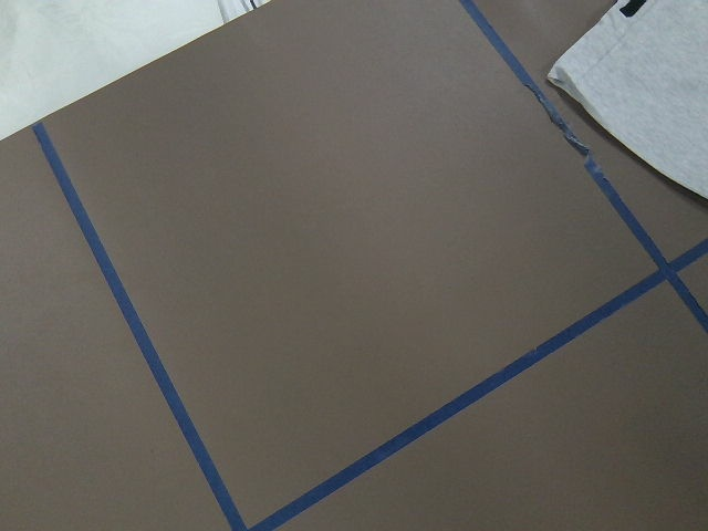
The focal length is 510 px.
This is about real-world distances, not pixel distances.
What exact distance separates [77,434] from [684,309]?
50.2 cm

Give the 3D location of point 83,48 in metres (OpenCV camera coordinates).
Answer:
(-0.313, -0.255, 0.592)

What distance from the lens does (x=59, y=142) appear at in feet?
1.516

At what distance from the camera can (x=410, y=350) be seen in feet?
1.375

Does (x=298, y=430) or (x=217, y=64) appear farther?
(x=217, y=64)

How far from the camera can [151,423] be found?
0.409 meters

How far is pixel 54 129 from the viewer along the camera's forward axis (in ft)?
1.525

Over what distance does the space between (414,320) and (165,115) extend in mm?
289

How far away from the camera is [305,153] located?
457mm

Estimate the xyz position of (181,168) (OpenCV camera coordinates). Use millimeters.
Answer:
(-153, -88, 455)

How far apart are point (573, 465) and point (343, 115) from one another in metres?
0.348

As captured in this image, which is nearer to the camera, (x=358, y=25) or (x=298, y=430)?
(x=298, y=430)

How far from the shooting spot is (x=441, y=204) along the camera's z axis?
445mm

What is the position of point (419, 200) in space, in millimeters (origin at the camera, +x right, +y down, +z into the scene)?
(57, -59, 446)

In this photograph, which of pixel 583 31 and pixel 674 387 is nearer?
pixel 674 387

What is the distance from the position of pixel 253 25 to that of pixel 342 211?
0.666 feet

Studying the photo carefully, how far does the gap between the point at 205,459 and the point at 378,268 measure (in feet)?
0.675

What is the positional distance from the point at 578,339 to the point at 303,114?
30.5 centimetres

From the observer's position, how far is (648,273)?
0.430 meters

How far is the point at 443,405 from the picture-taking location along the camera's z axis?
16.13 inches

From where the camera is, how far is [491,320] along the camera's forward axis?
0.423 metres
